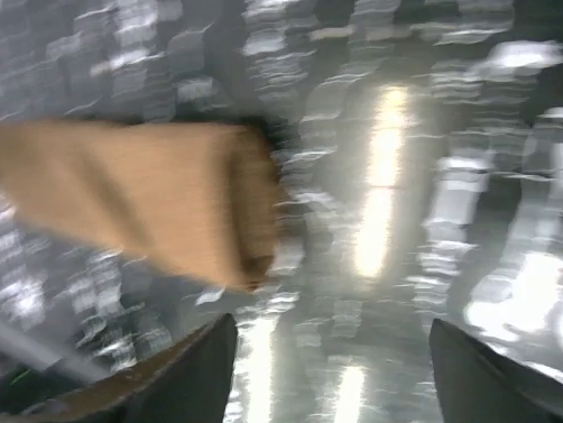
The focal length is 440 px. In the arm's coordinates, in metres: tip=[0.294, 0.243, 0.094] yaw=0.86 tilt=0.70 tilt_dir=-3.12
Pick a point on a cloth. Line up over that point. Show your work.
Cloth: pixel (180, 195)
Where the gripper would land: (412, 255)
Error right in the picture ≈ -0.126 m
Error up in the picture ≈ 0.024 m
Picture right, in the arm's axes = (cos(yaw), sin(yaw)) = (cos(0.86), sin(0.86)) = (0.652, 0.758)
Picture up, in the arm's axes = (-sin(yaw), cos(yaw)) = (-0.758, 0.652)
Move = error right × picture right + error up × picture up = -0.126 × (0.652, 0.758) + 0.024 × (-0.758, 0.652) = (-0.100, -0.080) m
New position = tip + move = (0.294, 0.243) + (-0.100, -0.080) = (0.194, 0.163) m
Length of the move = √((-0.100)² + (-0.080)²) = 0.128 m
Already lined up (within 0.02 m)? 0.128 ≥ 0.02, so no
